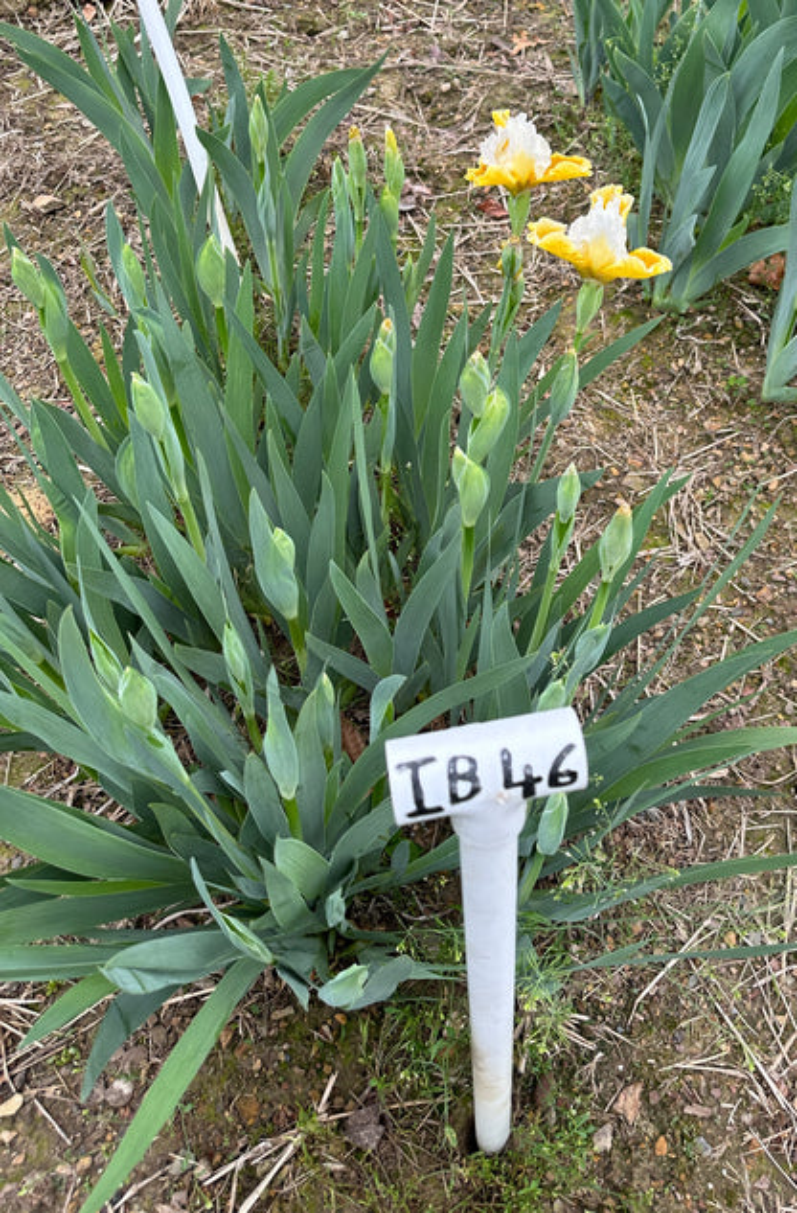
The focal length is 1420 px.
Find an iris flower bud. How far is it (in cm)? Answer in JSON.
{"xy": [384, 357], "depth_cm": 98.2}
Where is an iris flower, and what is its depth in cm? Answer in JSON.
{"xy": [600, 240], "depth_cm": 98.3}
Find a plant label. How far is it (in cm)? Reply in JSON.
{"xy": [485, 765], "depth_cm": 66.7}
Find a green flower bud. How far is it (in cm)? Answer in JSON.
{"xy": [280, 744], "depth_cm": 82.3}
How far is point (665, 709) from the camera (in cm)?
99.4
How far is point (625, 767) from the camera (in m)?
1.008
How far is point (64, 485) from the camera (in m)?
1.079
